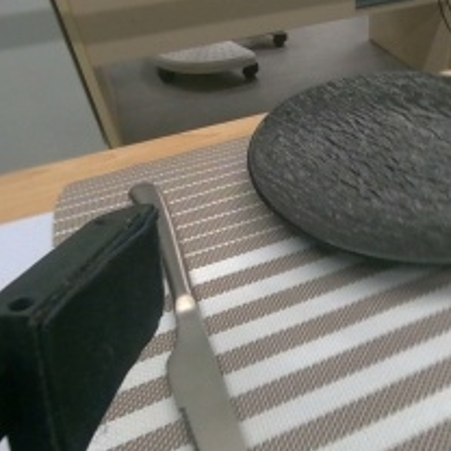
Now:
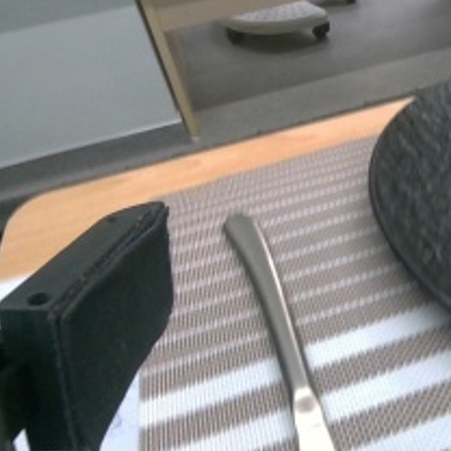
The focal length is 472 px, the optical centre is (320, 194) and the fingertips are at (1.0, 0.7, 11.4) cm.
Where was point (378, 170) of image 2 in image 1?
[256, 143]
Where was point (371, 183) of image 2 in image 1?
[250, 152]
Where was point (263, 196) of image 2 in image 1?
[166, 173]
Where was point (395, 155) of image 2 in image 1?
[272, 132]
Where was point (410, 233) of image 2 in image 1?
[277, 184]
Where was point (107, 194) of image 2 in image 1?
[28, 182]
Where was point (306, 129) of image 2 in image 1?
[211, 128]
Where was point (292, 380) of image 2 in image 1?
[177, 292]
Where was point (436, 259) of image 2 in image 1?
[294, 199]
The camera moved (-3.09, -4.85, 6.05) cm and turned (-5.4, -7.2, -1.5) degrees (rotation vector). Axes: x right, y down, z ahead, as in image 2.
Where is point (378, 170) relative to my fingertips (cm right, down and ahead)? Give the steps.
In image 1: (256, 143)
Lens distortion: small
With the camera's turn undone = (256, 143) rotated by (5.4, 7.2, 1.5) degrees = (317, 97)
Shift in y = 97 - 170 = -73 px
Pixels from centre = 97 - 194 = -97 px
Depth = (focal length × move down - pixels from centre × move ahead) / shift = (472 × (-4.85) - (-97) × 6.05) / (-73) = (-2289.2 - (-586.85)) / (-73) = -1702.35 / (-73) = 23.3 cm
Right of the camera = (x - centre x) × depth / focal length = (378 - 320) × 23.3 / 472 = 2.9 cm
Down from the camera = (y - centre y) × depth / focal length = (170 - 194) × 23.3 / 472 = -1.2 cm
From the fingertips = (right, down, depth) - fingertips = (2.9, -1.2, 23.3) - (1.0, 0.7, 11.4) = (1.9, -1.9, 11.9) cm
Between the fingers? no
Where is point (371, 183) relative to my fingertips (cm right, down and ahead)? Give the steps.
In image 1: (250, 152)
Lens distortion: small
With the camera's turn undone = (250, 152) rotated by (5.4, 7.2, 1.5) degrees = (311, 106)
Shift in y = 106 - 183 = -77 px
Pixels from centre = 106 - 194 = -88 px
Depth = (focal length × move down - pixels from centre × move ahead) / shift = (472 × (-4.85) - (-88) × 6.05) / (-77) = (-2289.2 - (-532.4)) / (-77) = -1756.8 / (-77) = 22.8 cm
Right of the camera = (x - centre x) × depth / focal length = (371 - 320) × 22.8 / 472 = 2.5 cm
Down from the camera = (y - centre y) × depth / focal length = (183 - 194) × 22.8 / 472 = -0.5 cm
From the fingertips = (right, down, depth) - fingertips = (2.5, -0.5, 22.8) - (1.0, 0.7, 11.4) = (1.5, -1.2, 11.4) cm
Between the fingers? no
